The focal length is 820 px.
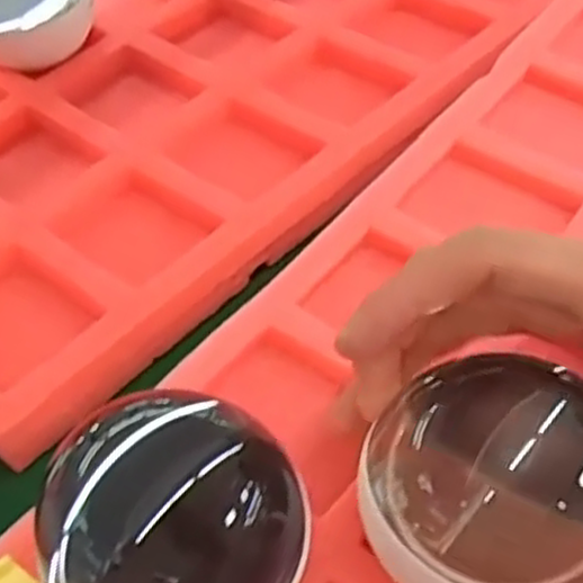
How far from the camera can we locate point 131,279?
341mm

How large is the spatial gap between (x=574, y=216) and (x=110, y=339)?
0.204 m

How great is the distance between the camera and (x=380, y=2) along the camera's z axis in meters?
0.496

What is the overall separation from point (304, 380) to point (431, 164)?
12.9 centimetres

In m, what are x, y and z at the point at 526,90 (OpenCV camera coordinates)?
(0.111, -0.094, 0.420)

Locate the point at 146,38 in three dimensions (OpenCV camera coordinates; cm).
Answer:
(-8.0, -13.7, 46.6)

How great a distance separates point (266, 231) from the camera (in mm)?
368

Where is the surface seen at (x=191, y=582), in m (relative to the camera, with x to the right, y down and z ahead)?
(-0.026, 0.077, 0.210)

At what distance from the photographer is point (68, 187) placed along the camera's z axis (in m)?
0.389

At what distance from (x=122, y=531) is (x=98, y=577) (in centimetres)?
1.4

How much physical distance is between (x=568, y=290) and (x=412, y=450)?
6.2 cm

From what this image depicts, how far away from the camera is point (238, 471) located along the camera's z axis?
8.79 inches

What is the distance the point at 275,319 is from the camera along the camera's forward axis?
0.323 m

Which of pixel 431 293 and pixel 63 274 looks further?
pixel 63 274

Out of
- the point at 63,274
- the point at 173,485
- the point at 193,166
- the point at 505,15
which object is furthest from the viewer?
the point at 505,15

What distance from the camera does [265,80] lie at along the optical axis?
438mm

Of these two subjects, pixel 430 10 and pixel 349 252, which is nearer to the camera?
pixel 349 252

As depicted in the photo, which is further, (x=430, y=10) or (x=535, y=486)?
(x=430, y=10)

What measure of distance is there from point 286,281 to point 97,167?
121 millimetres

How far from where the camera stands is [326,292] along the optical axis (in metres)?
0.337

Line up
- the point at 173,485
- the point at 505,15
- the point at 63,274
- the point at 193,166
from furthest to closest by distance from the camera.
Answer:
1. the point at 505,15
2. the point at 193,166
3. the point at 63,274
4. the point at 173,485

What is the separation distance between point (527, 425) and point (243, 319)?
0.130m

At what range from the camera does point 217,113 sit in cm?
42.3
